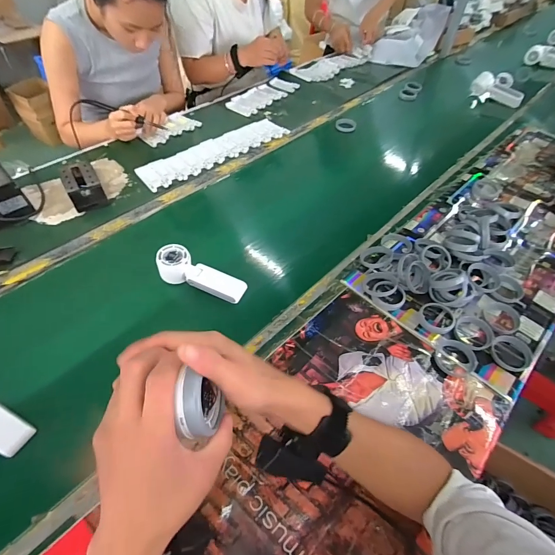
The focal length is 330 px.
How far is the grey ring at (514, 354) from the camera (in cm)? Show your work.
Endpoints: (490, 354), (533, 354)
True size: about 6.7 cm
Apparent size = 533 - 490 = 43 px
Distance = focal length * true size / apparent size = 330 * 6.7 / 43 = 51.4 cm
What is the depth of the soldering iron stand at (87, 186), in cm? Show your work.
Endpoints: (72, 162), (94, 209)
True size: about 11.1 cm
Apparent size = sqrt((94 - 72)^2 + (209 - 162)^2) = 52 px
Distance = focal length * true size / apparent size = 330 * 11.1 / 52 = 70.4 cm
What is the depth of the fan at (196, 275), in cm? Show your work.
Endpoints: (156, 253), (239, 301)
True size: about 17.6 cm
Apparent size = sqrt((239 - 156)^2 + (301 - 253)^2) = 96 px
Distance = focal length * true size / apparent size = 330 * 17.6 / 96 = 60.5 cm
